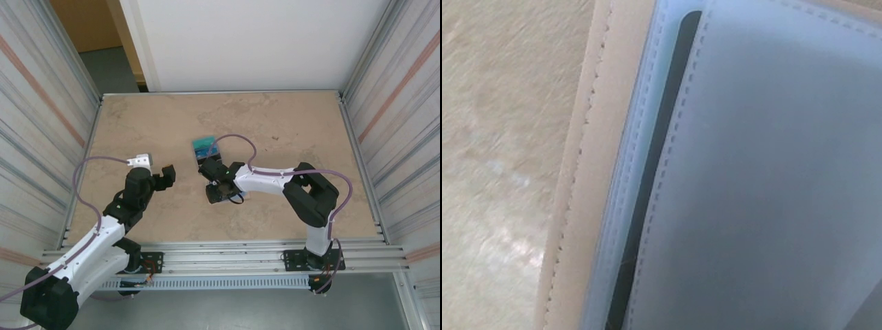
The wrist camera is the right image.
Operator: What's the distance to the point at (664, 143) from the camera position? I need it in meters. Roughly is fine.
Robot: around 0.09 meters
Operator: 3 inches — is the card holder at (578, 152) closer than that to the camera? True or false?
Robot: false
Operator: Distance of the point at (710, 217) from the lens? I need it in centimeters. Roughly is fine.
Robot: around 9 centimeters
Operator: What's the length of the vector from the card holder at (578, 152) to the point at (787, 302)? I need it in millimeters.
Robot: around 53 millimeters
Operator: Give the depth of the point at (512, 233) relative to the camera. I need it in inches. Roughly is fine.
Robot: around 4 inches
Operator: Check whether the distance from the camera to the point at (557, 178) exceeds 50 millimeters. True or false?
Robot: true
